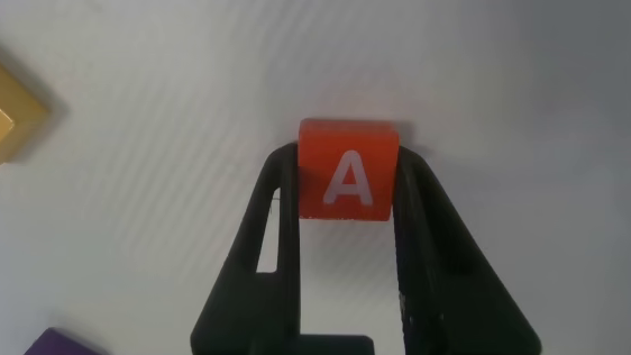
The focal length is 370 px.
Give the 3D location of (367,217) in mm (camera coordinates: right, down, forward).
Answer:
(17, 13, 117)

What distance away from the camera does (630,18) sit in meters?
0.107

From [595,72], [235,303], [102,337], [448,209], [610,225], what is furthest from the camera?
[102,337]

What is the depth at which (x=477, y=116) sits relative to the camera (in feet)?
0.392

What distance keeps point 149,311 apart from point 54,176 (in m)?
0.066

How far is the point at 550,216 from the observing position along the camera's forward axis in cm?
13.3

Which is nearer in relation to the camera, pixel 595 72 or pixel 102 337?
pixel 595 72

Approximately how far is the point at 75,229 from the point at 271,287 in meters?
0.105

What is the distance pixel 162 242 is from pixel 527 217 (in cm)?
13.7

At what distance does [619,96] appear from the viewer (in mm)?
116

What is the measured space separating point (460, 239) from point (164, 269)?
114 millimetres

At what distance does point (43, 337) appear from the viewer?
153 millimetres

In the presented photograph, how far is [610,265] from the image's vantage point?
5.57 inches

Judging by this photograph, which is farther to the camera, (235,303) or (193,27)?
(193,27)

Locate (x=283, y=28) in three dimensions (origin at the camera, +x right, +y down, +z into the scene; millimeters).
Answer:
(-10, -45, 110)

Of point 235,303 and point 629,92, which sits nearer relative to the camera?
point 235,303

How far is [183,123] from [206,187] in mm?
24

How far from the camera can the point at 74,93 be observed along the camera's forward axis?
11.8cm

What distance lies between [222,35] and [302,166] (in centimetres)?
4.7

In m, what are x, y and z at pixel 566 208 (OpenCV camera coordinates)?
(0.092, 0.011, 0.132)

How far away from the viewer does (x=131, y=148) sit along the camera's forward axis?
0.412ft

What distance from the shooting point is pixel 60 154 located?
0.127 meters

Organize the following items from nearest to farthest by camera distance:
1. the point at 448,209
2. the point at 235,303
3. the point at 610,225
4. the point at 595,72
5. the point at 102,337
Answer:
the point at 235,303 < the point at 448,209 < the point at 595,72 < the point at 610,225 < the point at 102,337
